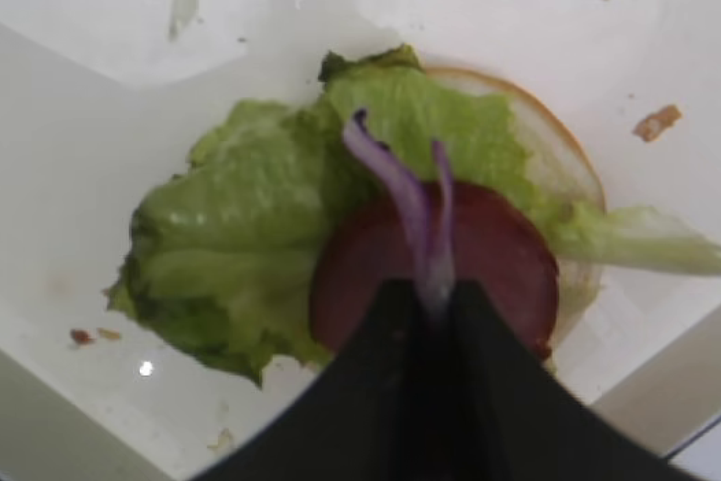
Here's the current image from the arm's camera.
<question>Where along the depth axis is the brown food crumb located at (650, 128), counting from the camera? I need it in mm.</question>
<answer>Close to 186 millimetres.</answer>
